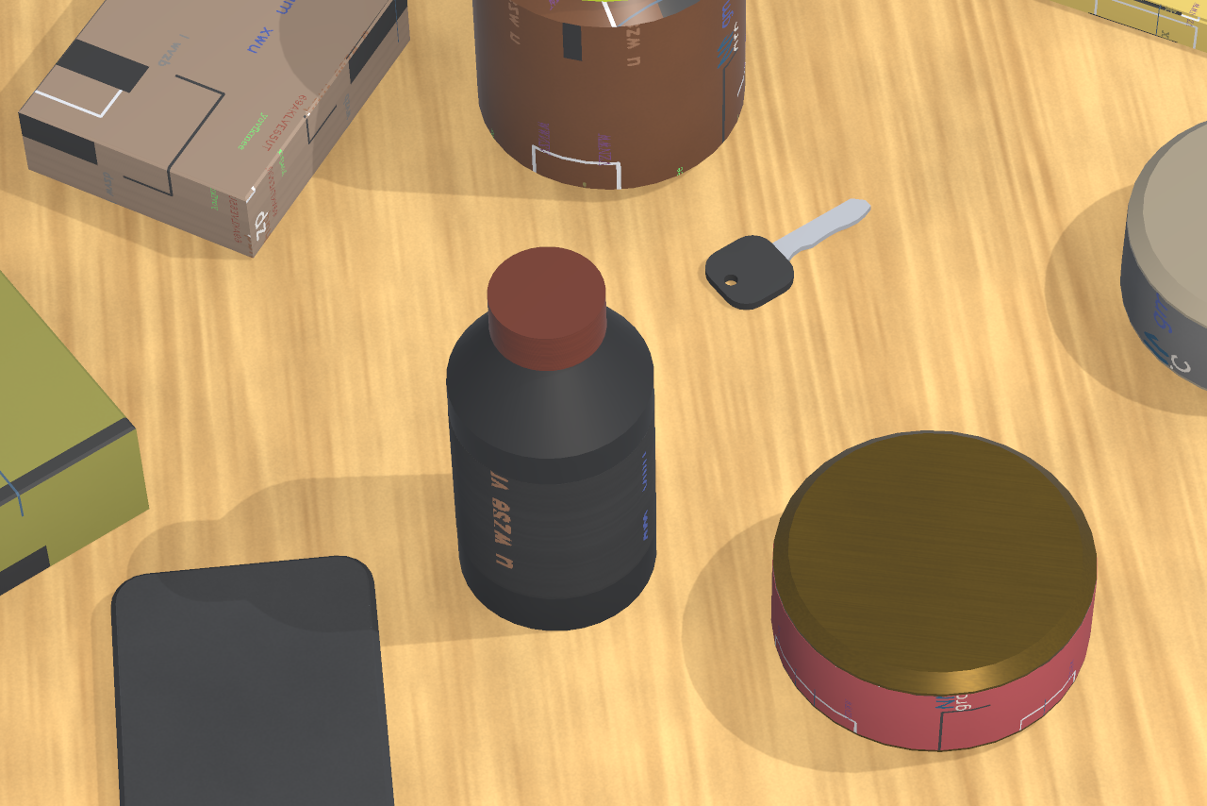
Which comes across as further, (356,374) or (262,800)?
(356,374)

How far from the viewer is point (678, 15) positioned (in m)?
1.25

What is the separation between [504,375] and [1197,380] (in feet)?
0.71

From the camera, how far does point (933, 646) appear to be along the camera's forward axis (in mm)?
1164

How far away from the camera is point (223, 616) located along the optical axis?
1206mm

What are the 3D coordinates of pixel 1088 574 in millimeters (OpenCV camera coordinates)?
(126, 45, 1179)

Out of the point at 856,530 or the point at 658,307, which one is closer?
the point at 856,530

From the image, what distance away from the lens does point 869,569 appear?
1.18 meters

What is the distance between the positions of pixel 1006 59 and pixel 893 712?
248 millimetres

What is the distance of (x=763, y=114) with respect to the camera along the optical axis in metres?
1.32

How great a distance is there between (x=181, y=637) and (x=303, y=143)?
0.17m

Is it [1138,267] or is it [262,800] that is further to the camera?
[1138,267]

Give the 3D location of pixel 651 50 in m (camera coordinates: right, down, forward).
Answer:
(0.013, -0.098, 1.253)

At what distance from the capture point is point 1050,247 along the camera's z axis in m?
1.29

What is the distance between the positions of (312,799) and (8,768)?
0.08 metres

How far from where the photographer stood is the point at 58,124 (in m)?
1.29

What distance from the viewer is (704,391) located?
1.26 meters
